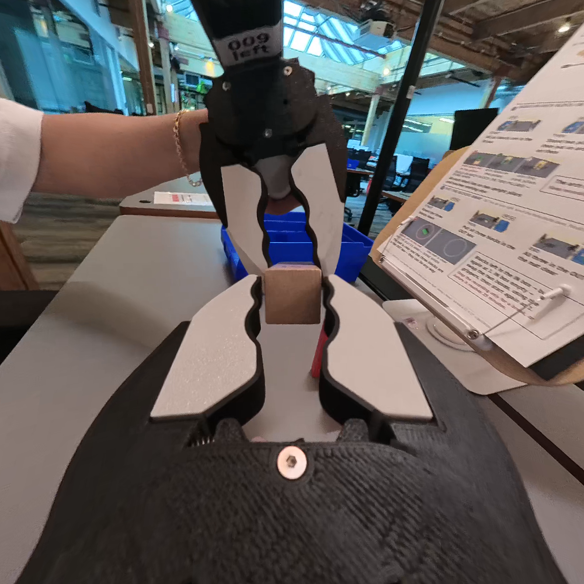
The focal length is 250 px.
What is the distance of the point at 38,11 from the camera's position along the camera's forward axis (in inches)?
139.31

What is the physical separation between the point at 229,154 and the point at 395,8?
21.573 ft

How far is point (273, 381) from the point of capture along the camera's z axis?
1.017ft

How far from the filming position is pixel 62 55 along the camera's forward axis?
12.880 ft

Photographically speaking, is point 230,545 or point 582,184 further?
point 582,184

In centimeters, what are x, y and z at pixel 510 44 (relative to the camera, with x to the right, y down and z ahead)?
(437.0, -494.8, 490.0)

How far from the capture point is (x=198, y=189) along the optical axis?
107.4cm

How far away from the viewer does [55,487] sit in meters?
0.196

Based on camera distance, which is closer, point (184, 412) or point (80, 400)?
point (184, 412)

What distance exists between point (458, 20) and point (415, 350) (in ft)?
24.422

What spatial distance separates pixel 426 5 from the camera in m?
0.675

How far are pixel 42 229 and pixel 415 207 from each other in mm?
3059

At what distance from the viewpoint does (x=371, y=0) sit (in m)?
4.016

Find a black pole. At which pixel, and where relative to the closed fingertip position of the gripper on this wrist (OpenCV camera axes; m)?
[395,126], offset (0.343, -0.542, 0.669)

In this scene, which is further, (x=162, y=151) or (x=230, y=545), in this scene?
(x=162, y=151)

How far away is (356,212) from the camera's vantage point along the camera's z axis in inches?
181.85

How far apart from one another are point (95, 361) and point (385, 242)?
18.65 inches

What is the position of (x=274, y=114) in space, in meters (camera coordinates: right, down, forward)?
(-0.011, -0.115, 0.158)

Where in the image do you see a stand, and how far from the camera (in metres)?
(474, 221), 0.344 metres
